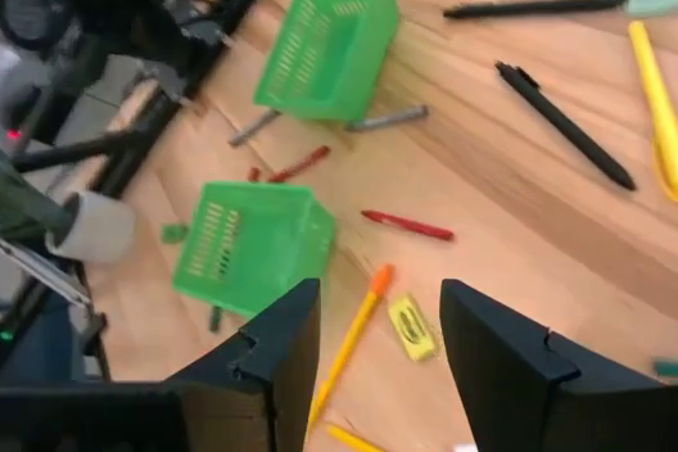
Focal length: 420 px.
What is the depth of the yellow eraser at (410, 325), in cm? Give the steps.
True span ≈ 4.7 cm
Opposite edges: (397, 299), (426, 356)
Span in the image = √((426 − 397)² + (356 − 299)²) = 64 px
Distance = focal length × true span ÷ span in the image = 420 × 4.7 ÷ 64 = 30.8 cm
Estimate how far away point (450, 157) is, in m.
0.341
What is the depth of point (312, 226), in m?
0.346
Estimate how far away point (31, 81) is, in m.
0.869
